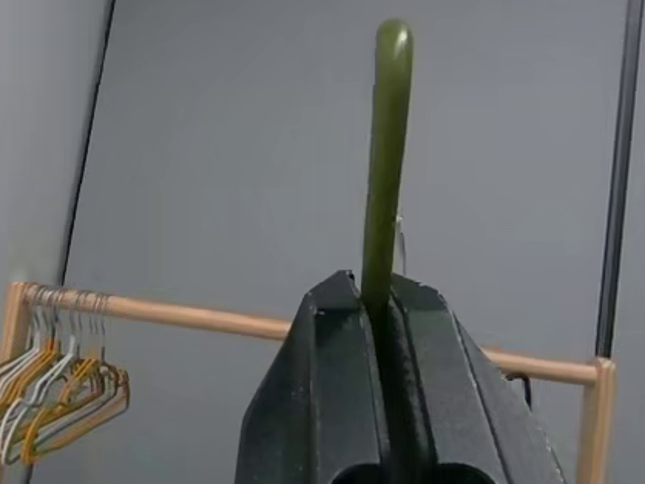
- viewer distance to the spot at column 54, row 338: 752 mm
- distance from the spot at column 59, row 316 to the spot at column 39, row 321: 25 mm
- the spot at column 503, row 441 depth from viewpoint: 64 mm
